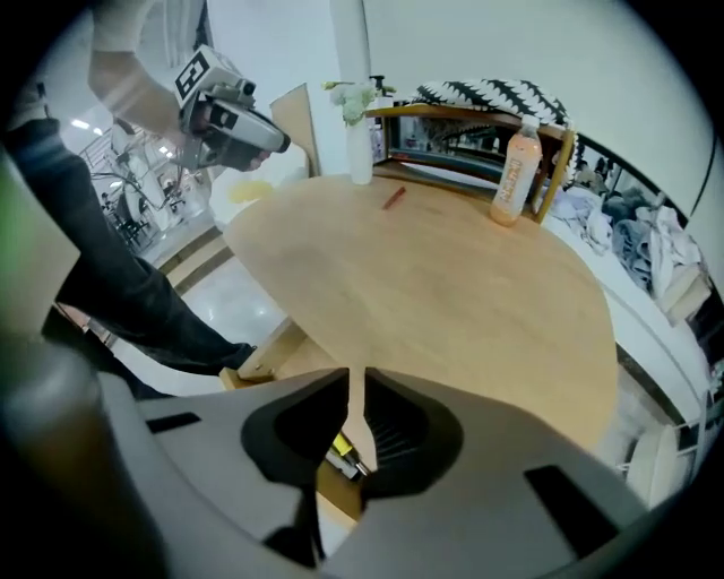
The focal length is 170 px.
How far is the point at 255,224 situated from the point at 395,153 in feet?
3.526

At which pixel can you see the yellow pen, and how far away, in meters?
[342,444], 0.187 meters

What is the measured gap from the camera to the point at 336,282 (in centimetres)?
24.1

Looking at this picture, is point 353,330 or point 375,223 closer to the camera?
point 353,330

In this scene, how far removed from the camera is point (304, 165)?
107.5 centimetres

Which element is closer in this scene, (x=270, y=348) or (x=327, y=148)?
(x=270, y=348)

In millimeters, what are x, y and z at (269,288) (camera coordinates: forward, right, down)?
(249, -138, 4)

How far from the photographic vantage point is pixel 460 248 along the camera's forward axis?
259mm

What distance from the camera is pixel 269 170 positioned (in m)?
1.176

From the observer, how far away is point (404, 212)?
0.352 metres

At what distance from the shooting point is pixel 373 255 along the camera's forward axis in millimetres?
269

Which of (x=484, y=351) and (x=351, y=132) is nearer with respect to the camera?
(x=484, y=351)

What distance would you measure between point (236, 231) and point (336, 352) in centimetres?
45.3

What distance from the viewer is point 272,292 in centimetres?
24.4

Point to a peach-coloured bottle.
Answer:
(515, 170)

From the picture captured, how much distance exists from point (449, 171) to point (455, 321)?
747 mm

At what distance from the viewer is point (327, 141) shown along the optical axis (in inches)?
37.55

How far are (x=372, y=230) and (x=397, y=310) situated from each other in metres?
0.180

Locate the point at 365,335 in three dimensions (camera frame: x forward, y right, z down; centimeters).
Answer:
(18.5, 0.8, 5.4)
